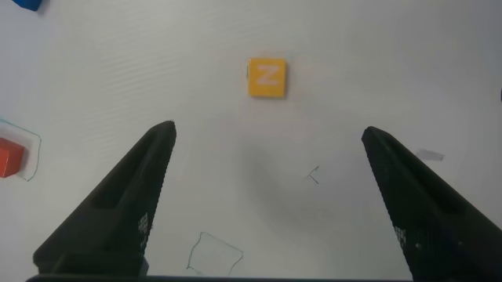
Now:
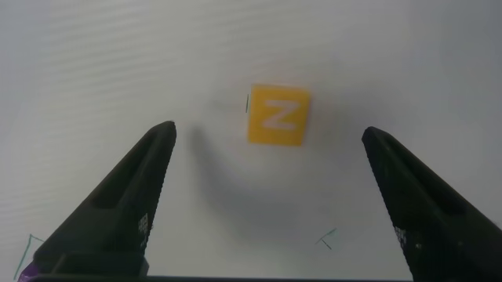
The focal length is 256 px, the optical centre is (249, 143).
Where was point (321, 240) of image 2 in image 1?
[309, 175]
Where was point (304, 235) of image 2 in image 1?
[296, 171]
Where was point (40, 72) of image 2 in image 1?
[116, 60]
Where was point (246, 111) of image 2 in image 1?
[246, 77]
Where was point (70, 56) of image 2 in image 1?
[135, 49]
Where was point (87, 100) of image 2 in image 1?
[144, 77]
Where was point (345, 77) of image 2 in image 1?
[311, 49]
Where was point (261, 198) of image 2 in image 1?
[261, 142]
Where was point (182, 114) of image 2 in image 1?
[204, 82]
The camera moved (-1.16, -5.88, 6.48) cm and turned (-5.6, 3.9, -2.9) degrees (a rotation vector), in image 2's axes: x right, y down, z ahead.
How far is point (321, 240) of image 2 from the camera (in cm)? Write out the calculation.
In image 1: (309, 175)
Lens distortion: small
With the camera's turn undone = (309, 175) rotated by (5.6, -3.9, 2.9) degrees = (289, 152)
Shift in y = 152 - 240 = -88 px
Pixels from centre = 152 - 143 = 9 px
Depth = (focal length · move down - pixels from centre · move ahead) / shift = (256 · (-5.88) - 9 · 6.48) / (-88) = (-1505.28 - 58.32) / (-88) = -1563.6 / (-88) = 17.8 cm
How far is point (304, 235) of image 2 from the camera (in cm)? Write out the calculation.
In image 1: (296, 171)
Lens distortion: small
With the camera's turn undone = (296, 171) rotated by (5.6, -3.9, 2.9) degrees = (277, 148)
Shift in y = 148 - 235 = -87 px
Pixels from centre = 148 - 143 = 5 px
Depth = (focal length · move down - pixels from centre · move ahead) / shift = (256 · (-5.88) - 5 · 6.48) / (-87) = (-1505.28 - 32.4) / (-87) = -1537.68 / (-87) = 17.7 cm
